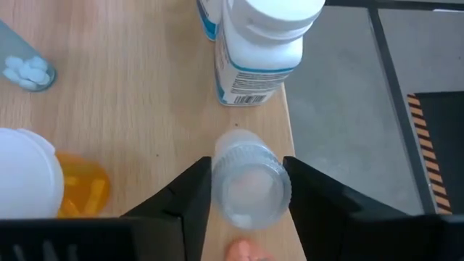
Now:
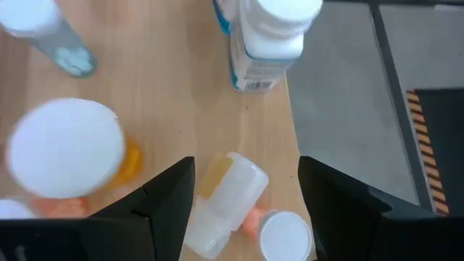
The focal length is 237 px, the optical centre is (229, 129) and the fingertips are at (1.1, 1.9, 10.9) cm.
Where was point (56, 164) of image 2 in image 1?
out of view
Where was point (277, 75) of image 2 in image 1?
[271, 87]
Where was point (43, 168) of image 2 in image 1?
out of view
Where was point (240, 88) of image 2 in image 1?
[228, 102]
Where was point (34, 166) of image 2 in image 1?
out of view
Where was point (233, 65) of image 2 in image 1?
[218, 76]
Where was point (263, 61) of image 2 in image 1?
[253, 72]
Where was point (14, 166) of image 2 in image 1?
out of view
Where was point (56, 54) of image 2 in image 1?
[4, 64]
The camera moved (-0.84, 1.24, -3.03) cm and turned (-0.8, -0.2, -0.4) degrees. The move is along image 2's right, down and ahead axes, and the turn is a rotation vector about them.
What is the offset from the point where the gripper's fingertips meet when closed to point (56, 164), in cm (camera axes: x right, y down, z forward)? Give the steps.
In image 1: out of view, so can't triangulate
Depth ≈ 10.4 cm
Right of the camera = (x − centre x) × depth / focal length = (56 − 229) × 10.4 / 237 = -7.6 cm
Down from the camera = (y − centre y) × depth / focal length = (164 − 129) × 10.4 / 237 = 1.5 cm
From the fingertips = (right, down, depth) − fingertips = (-7.6, 1.5, 10.4) − (1.1, 1.9, 10.9) = (-8.7, -0.4, -0.5) cm
Between the fingers? no
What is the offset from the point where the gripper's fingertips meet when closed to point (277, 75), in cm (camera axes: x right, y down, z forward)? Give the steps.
In image 1: (271, 87)
Lens distortion: small
Without the rotation = (271, 87) rotated by (0.8, 0.2, 0.4) degrees = (272, 84)
Disparity in y = 84 − 75 = 9 px, too small to triangulate
Depth ≈ 16.5 cm
Right of the camera = (x − centre x) × depth / focal length = (277 − 229) × 16.5 / 237 = 3.3 cm
Down from the camera = (y − centre y) × depth / focal length = (75 − 129) × 16.5 / 237 = -3.8 cm
From the fingertips = (right, down, depth) − fingertips = (3.3, -3.8, 16.5) − (1.1, 1.9, 10.9) = (2.2, -5.7, 5.6) cm
Between the fingers? no
